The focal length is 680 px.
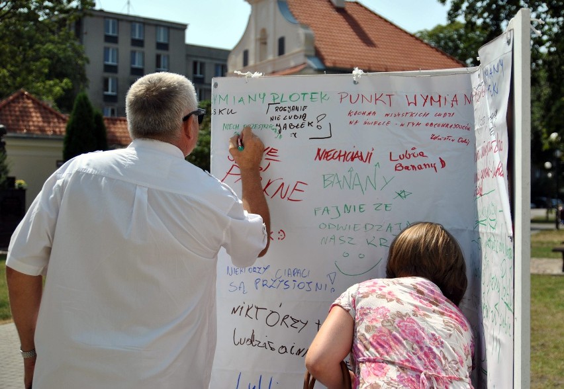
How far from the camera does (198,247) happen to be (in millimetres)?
2521

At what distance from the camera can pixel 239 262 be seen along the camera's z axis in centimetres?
272

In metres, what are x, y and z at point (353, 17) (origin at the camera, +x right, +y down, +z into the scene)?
(3.33, -8.29, 31.77)

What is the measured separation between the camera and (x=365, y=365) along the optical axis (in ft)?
8.01

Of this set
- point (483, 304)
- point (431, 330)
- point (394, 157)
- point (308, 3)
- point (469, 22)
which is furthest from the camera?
point (308, 3)

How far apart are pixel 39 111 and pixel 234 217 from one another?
2779 centimetres

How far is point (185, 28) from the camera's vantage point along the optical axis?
6066 cm

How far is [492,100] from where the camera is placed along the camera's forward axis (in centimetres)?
279

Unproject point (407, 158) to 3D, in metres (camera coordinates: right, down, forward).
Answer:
(0.64, -0.19, 3.48)

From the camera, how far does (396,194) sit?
348 centimetres

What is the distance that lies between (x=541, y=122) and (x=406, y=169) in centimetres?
1634

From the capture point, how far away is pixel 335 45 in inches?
1147

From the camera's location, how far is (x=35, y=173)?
90.6ft

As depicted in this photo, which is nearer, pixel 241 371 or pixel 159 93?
pixel 159 93

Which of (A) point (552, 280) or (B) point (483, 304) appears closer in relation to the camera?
(B) point (483, 304)

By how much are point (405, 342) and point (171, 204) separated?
3.20ft

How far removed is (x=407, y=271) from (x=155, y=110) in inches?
46.3

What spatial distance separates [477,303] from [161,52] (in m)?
58.8

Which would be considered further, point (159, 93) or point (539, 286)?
point (539, 286)

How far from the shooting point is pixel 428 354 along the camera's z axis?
2.40 metres

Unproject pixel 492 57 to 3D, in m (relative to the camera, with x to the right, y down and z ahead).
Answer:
(0.85, -0.56, 2.75)

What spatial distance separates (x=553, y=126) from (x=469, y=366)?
16.0 meters

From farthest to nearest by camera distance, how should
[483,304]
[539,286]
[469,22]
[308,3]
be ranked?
1. [308,3]
2. [469,22]
3. [539,286]
4. [483,304]
